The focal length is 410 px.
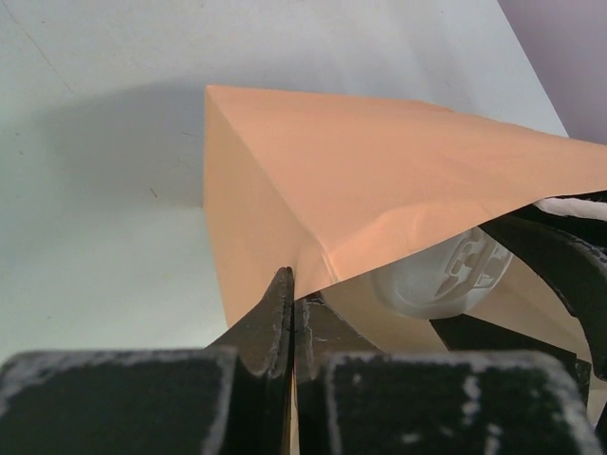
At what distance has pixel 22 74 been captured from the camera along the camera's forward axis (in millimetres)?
335

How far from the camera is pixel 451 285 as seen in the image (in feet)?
0.737

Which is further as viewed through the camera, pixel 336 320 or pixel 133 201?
pixel 133 201

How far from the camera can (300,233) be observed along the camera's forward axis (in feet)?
0.424

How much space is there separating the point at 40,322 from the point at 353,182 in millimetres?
279

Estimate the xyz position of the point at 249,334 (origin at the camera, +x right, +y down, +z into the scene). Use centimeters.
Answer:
(-1.1, 2.3, 8.6)

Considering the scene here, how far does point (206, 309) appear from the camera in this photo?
35.6 centimetres

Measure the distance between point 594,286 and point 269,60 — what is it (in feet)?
1.347

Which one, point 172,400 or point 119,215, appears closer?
point 172,400

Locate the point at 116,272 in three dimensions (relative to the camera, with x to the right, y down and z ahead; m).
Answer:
(-0.154, 0.037, 0.331)

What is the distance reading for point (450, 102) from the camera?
21.90 inches

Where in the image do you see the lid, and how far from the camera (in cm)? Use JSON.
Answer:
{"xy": [445, 274], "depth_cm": 22.2}

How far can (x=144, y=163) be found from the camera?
0.362 m

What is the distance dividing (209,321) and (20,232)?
163mm

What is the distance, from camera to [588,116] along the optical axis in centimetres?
68.7

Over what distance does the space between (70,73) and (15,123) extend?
65 mm

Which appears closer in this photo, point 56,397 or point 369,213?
point 56,397

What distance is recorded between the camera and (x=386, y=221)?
0.125 metres

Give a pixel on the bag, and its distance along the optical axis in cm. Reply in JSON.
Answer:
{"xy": [368, 171], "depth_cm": 15.5}
